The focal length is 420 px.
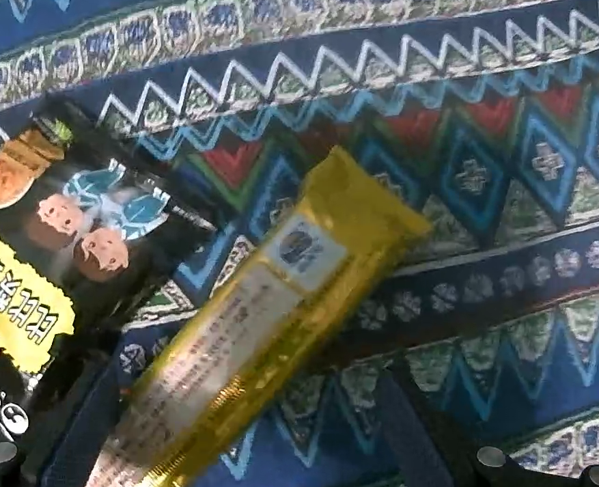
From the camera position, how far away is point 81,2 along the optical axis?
0.147m

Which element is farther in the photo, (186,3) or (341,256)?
(186,3)

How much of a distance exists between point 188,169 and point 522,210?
0.130 meters

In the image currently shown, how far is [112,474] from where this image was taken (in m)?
0.099

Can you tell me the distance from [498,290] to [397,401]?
0.074 meters

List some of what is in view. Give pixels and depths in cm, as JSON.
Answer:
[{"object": "long yellow snack pack", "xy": [233, 353], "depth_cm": 11.0}, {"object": "black snack bag", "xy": [37, 257], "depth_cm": 11.5}, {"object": "patterned tablecloth", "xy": [468, 107], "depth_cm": 15.6}]

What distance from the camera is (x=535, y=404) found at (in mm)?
139

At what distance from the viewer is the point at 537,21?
152 mm

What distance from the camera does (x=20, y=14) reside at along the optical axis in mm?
143

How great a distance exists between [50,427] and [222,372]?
0.160 feet

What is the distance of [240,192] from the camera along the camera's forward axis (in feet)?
0.496

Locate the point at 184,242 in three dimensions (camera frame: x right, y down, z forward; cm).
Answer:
(-3.8, 0.0, 13.8)

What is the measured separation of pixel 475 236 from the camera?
0.149m

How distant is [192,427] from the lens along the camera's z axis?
0.104m

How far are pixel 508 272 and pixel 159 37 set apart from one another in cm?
16.6

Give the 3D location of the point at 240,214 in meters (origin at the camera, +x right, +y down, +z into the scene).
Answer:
(-0.021, -0.010, 0.150)

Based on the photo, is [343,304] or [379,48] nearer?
[343,304]
